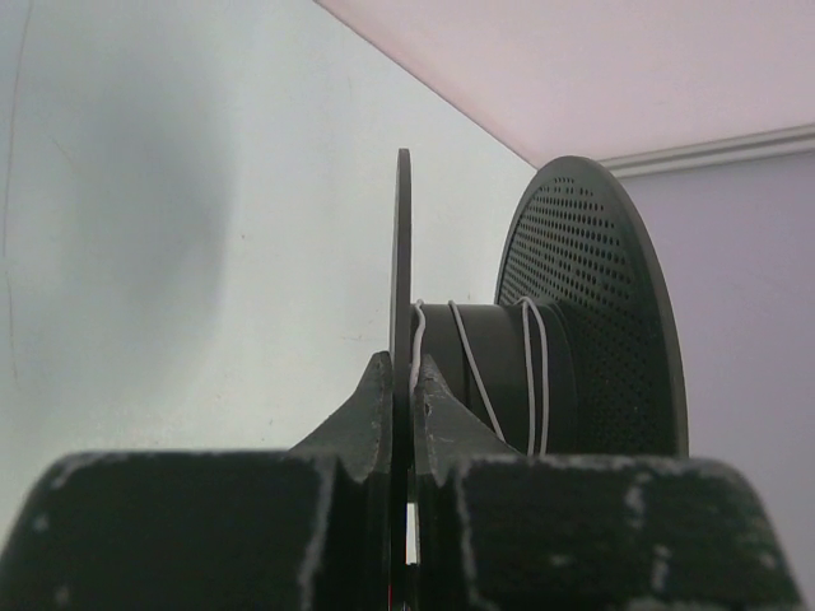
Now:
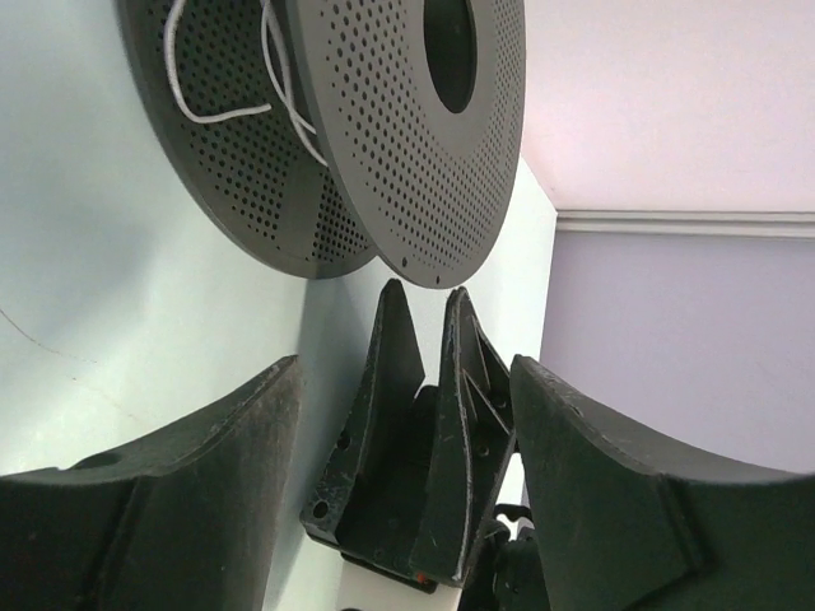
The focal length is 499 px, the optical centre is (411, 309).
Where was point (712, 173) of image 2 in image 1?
[632, 110]
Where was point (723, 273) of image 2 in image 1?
[688, 203]
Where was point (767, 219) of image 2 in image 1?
[718, 148]
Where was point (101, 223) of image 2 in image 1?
[107, 130]
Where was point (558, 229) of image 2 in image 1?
hidden
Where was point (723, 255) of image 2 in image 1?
[687, 187]
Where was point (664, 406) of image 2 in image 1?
hidden
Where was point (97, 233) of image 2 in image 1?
[106, 135]
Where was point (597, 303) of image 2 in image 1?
hidden
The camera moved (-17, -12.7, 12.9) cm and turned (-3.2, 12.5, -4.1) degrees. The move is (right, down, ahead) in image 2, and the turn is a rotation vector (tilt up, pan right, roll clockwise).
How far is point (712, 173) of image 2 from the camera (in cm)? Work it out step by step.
In image 1: (632, 110)
Lens distortion: small
Corrected for the turn = (632, 110) rotated by (3.2, -12.5, 4.1) degrees = (528, 104)
Disparity in x = 528 - 712 = -184 px
Pixels from centre = 528 - 411 = 117 px
Depth = (focal length × move right - pixels from centre × move ahead) / disparity = (499 × (-17) - 117 × 12.9) / (-184) = (-8483 - 1509.3) / (-184) = -9992.3 / (-184) = 54.3 cm
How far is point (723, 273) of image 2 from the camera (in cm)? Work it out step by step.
In image 1: (688, 203)
Lens distortion: small
Corrected for the turn = (688, 203) rotated by (3.2, -12.5, 4.1) degrees = (569, 199)
Disparity in x = 569 - 723 = -154 px
Pixels from centre = 569 - 411 = 158 px
Depth = (focal length × move right - pixels from centre × move ahead) / disparity = (499 × (-17) - 158 × 12.9) / (-154) = (-8483 - 2038.2) / (-154) = -10521.2 / (-154) = 68.3 cm
